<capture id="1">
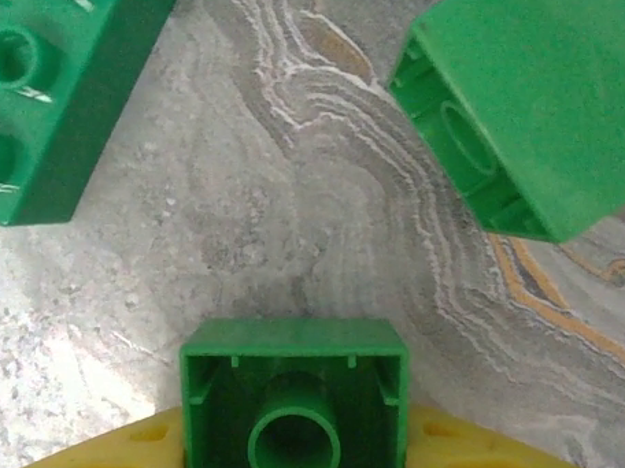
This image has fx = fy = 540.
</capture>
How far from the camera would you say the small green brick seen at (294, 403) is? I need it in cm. 7.9
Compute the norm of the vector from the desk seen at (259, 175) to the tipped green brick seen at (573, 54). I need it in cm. 5.3
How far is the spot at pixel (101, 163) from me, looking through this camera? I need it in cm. 9.7
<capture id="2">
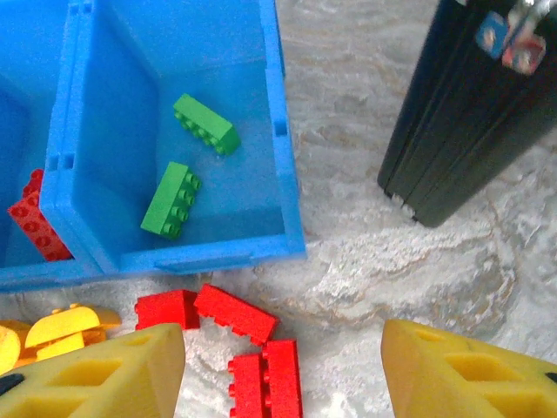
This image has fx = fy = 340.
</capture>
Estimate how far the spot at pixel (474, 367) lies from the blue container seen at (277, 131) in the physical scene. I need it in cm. 16.6
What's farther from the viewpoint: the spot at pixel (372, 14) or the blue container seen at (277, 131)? spot at pixel (372, 14)
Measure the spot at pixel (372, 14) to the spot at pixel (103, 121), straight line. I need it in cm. 30.0
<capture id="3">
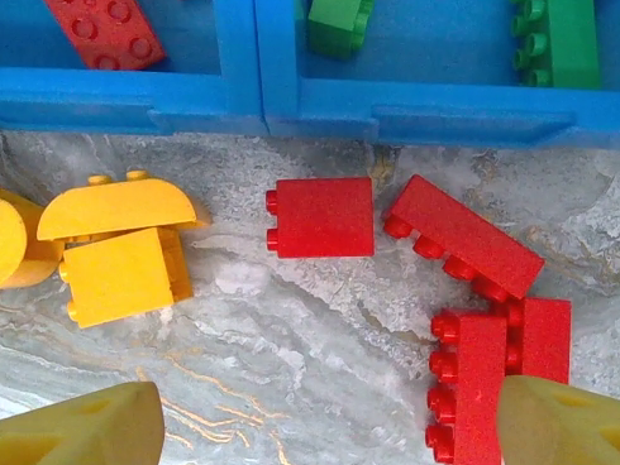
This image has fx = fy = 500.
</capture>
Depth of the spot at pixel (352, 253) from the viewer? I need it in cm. 19.7
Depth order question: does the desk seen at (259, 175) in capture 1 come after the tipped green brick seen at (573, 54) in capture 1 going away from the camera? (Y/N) Y
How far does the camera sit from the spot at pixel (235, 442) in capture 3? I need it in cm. 22.4
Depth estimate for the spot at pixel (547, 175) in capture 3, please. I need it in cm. 22.8
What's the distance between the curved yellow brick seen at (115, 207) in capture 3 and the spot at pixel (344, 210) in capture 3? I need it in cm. 9.1
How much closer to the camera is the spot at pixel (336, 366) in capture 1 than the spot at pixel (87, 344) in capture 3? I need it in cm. 13.4
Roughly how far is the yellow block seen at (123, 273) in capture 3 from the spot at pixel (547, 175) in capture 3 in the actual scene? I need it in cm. 19.3
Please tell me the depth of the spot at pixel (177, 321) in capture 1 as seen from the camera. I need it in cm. 9.8
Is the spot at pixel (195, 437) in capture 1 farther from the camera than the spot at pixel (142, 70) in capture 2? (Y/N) N
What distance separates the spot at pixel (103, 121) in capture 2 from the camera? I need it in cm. 25.7
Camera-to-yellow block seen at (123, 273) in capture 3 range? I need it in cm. 19.7
